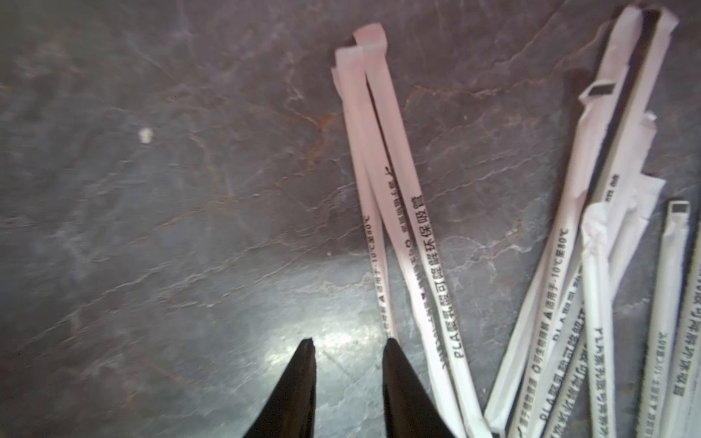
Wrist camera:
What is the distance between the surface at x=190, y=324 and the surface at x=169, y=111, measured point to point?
11.2cm

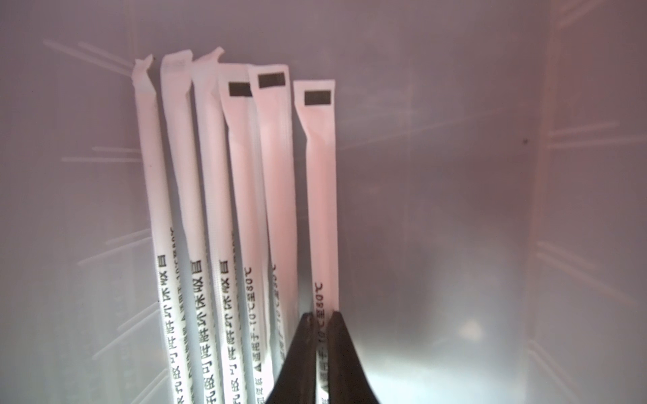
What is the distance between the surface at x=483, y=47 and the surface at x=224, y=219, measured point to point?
11.7cm

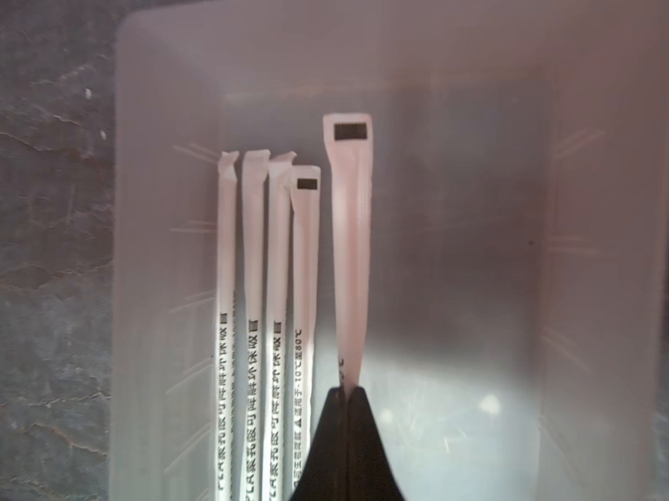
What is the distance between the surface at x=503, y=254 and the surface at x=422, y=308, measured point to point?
4.2cm

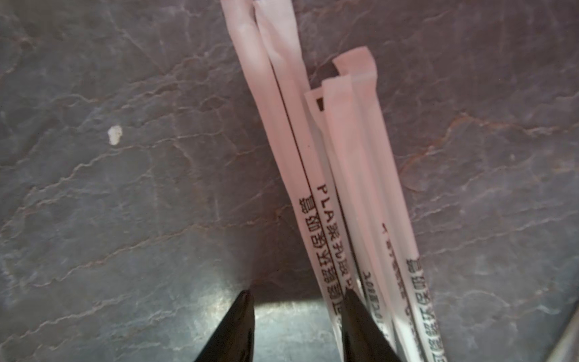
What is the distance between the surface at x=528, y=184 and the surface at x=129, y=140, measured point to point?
17.3cm

